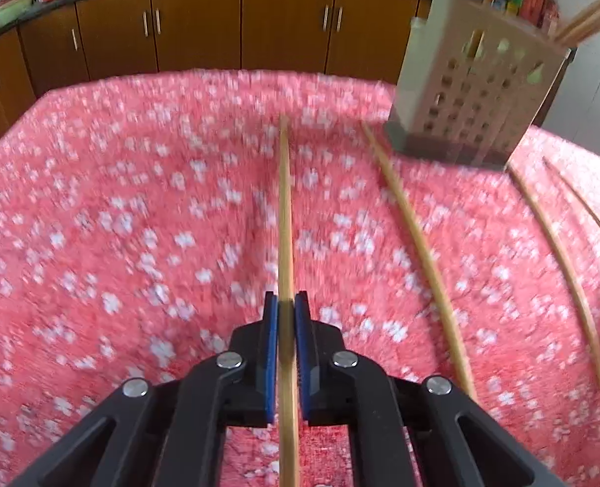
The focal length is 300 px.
Report the depth value at the red cloth near (64, 226). Give it in mm.

It's 157 mm away.

what is distance of the pale chopstick near (285, 221) to the camera
Give it in mm.

Around 162 mm.

Need depth of pixel (100, 342) from the camera. Give it in mm.

It's roughly 120 mm from the lens.

Give an estimate of the distance between the holder near (479, 93) and the pale chopstick near (285, 221). Give it in mm.

Around 183 mm, point to point.

